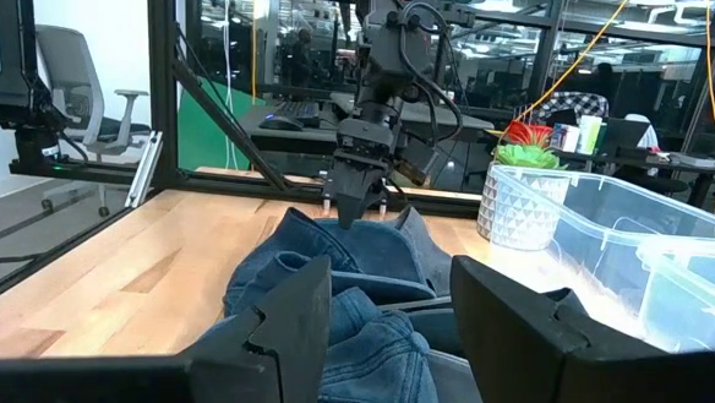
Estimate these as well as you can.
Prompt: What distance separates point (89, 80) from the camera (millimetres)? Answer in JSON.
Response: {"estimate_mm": 2376}

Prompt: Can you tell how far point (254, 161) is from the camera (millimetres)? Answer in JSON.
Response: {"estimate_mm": 743}

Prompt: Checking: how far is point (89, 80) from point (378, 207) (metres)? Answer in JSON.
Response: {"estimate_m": 2.430}

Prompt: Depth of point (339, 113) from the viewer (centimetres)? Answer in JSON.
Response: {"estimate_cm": 136.7}

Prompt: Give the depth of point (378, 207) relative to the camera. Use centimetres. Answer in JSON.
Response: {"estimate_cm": 76.4}

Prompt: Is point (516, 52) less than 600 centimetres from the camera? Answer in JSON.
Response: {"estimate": true}

